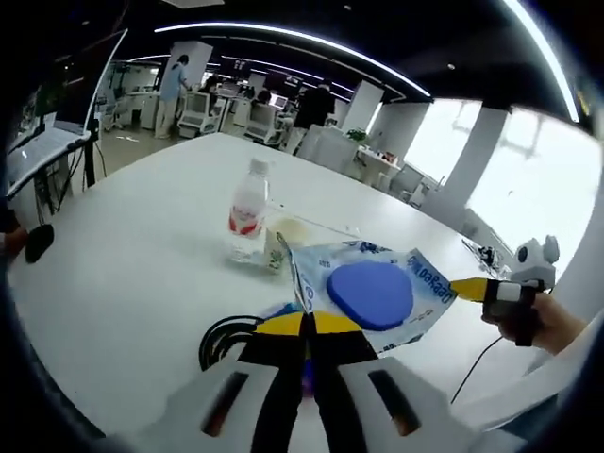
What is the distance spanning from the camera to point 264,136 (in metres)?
2.575

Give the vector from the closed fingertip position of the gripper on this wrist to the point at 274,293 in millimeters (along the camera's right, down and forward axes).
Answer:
(-52, 59, 174)

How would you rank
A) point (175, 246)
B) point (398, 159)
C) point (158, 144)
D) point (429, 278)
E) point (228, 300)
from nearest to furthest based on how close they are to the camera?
point (429, 278) → point (228, 300) → point (175, 246) → point (158, 144) → point (398, 159)

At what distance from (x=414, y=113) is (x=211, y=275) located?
5.342 m

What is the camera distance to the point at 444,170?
8.899 feet

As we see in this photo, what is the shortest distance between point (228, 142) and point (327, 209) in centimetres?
60.7

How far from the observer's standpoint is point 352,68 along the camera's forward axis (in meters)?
3.976

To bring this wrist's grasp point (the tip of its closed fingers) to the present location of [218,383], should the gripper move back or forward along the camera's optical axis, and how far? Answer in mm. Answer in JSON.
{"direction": "back", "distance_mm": 78}

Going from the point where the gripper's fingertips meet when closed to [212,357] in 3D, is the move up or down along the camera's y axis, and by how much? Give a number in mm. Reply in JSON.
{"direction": "down", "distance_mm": 100}

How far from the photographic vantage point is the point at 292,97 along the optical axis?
286.0 cm

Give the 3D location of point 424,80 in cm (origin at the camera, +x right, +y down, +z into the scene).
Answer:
(246.9, -306.5, 288.0)

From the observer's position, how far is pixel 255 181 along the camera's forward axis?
0.256 m

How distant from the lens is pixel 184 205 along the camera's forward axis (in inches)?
15.02

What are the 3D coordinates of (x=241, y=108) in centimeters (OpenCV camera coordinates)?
(-182.3, -314.5, 451.8)

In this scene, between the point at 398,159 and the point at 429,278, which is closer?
the point at 429,278

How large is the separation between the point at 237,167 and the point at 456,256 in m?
1.039

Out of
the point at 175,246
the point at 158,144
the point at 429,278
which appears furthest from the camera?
the point at 158,144

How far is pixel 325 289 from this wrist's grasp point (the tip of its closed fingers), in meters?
0.033

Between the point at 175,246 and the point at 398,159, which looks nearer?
the point at 175,246

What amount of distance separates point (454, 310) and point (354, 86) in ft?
21.209

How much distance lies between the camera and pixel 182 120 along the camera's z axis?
2132mm

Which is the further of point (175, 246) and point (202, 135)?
point (202, 135)

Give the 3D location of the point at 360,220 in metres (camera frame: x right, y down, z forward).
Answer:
(0.175, -0.013, 0.649)

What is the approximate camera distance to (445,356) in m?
0.275

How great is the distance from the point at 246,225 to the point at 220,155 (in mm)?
550

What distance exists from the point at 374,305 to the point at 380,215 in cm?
66.4

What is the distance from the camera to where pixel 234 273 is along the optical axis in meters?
0.301
